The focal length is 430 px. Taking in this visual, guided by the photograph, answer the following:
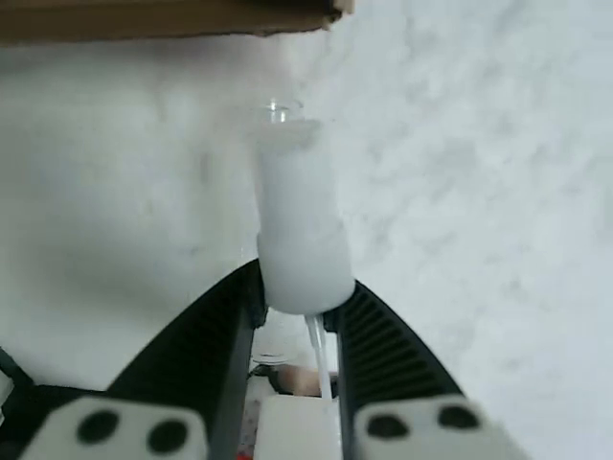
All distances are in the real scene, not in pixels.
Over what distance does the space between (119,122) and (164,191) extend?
1.34 inches

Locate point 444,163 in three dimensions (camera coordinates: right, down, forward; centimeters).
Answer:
(5.6, -2.9, 18.7)

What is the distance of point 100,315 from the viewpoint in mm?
235

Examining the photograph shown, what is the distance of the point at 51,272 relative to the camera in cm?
22.1

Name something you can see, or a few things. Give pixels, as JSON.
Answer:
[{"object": "thin tube", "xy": [322, 357]}]

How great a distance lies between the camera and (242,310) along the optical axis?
11.7cm

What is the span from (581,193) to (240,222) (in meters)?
0.153

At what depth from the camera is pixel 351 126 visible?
181 mm

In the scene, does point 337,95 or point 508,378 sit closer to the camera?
point 337,95

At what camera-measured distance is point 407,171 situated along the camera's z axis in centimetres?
18.9

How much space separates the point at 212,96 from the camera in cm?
17.6

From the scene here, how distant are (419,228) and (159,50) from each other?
133 millimetres

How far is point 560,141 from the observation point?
0.180 m

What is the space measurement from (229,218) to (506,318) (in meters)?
0.150

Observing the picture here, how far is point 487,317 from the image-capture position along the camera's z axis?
0.226 metres

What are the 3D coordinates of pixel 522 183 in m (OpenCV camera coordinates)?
(0.091, -0.021, 0.190)

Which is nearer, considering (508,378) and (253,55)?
(253,55)

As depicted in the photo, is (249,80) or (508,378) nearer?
(249,80)
